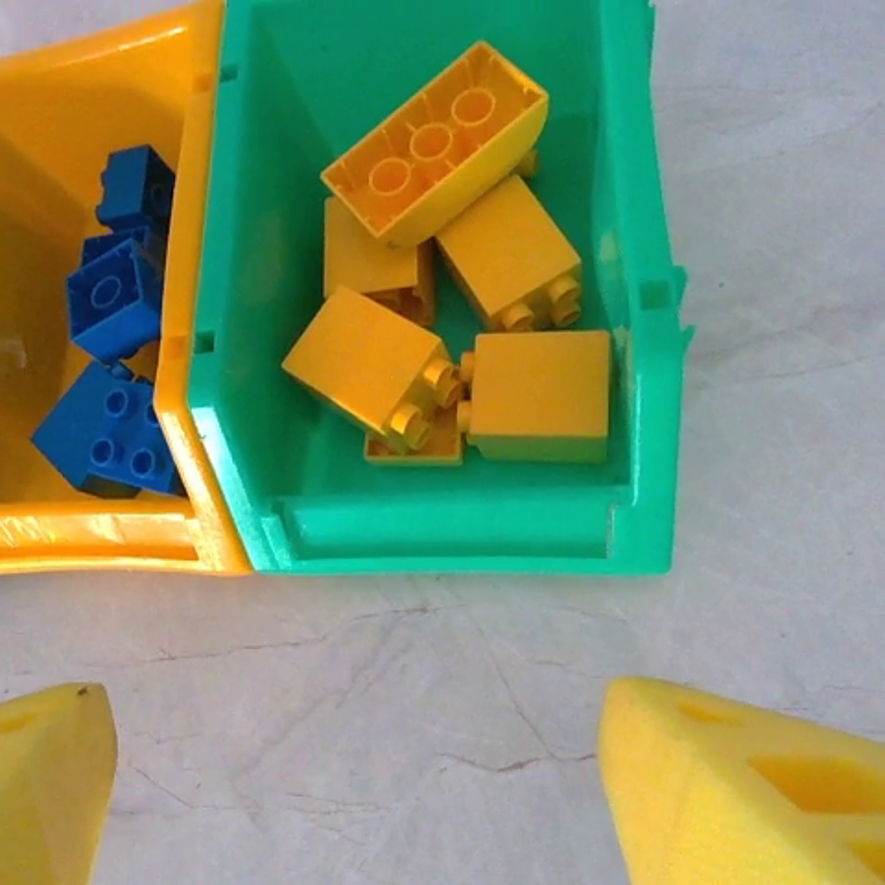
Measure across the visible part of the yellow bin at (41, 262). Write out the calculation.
Real size: about 18.1 cm
Edges: (32, 53), (56, 568)
Size in pixels = sqrt((56 - 32)^2 + (568 - 53)^2) = 516 px
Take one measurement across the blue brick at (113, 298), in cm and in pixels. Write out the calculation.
Real size: about 3.6 cm
Edges: (90, 263), (142, 343)
Size in pixels = sqrt((142 - 90)^2 + (343 - 263)^2) = 95 px
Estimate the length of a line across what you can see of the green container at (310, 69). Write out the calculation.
Real size: about 12.2 cm
Edges: (200, 286), (683, 286)
Size in pixels = 683 - 200 = 483 px
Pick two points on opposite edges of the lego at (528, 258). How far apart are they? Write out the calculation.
Real size: about 3.3 cm
Edges: (471, 300), (562, 234)
Size in pixels = sqrt((562 - 471)^2 + (300 - 234)^2) = 112 px
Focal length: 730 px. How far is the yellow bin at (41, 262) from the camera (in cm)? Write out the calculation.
Distance from the camera = focal length * real size / size in pixels = 730 * 18.1 / 516 = 25.6 cm
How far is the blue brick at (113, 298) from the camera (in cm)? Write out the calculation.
Distance from the camera = focal length * real size / size in pixels = 730 * 3.6 / 95 = 27.7 cm
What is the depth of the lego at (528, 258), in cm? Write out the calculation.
Distance from the camera = focal length * real size / size in pixels = 730 * 3.3 / 112 = 21.5 cm
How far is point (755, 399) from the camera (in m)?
0.22
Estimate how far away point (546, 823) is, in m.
0.21
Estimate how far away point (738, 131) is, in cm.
24.2
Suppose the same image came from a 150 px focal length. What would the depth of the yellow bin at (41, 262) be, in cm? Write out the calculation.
Distance from the camera = focal length * real size / size in pixels = 150 * 18.1 / 516 = 5.3 cm
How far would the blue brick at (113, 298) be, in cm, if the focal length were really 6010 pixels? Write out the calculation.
Distance from the camera = focal length * real size / size in pixels = 6010 * 3.6 / 95 = 227.7 cm
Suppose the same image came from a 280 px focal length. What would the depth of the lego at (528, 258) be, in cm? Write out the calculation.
Distance from the camera = focal length * real size / size in pixels = 280 * 3.3 / 112 = 8.2 cm
